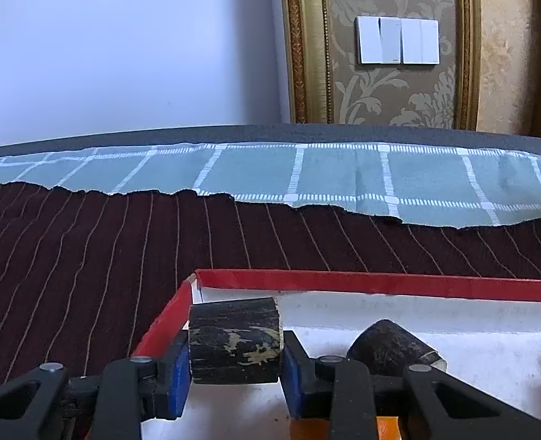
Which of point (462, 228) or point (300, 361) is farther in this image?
point (462, 228)

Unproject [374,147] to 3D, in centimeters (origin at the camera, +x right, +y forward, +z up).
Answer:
(11.5, 44.0, 8.0)

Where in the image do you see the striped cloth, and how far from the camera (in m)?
(21, 272), 0.276 m

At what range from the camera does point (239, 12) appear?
722 mm

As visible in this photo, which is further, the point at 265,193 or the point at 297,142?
the point at 297,142

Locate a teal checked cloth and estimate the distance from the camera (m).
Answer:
[349,179], 0.387 m

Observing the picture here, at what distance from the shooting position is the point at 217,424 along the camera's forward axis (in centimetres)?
16.7

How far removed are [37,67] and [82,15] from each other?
0.469 feet

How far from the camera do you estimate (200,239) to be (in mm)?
305

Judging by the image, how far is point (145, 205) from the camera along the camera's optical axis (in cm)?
35.6

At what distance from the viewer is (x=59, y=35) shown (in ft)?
2.244

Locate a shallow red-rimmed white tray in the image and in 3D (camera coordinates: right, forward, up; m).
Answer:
(431, 286), at (0.084, 0.199, -0.033)

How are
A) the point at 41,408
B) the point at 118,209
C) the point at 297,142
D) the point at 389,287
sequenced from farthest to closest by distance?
the point at 297,142 → the point at 118,209 → the point at 389,287 → the point at 41,408

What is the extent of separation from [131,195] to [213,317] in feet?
0.854

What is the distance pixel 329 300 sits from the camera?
208 mm

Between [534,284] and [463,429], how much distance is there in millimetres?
166

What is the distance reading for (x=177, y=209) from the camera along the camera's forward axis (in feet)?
1.125

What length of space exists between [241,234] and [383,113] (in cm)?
56.9

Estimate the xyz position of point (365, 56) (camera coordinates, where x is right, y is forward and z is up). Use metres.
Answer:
(0.178, 0.703, 0.302)

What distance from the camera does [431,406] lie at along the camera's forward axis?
7.5 cm
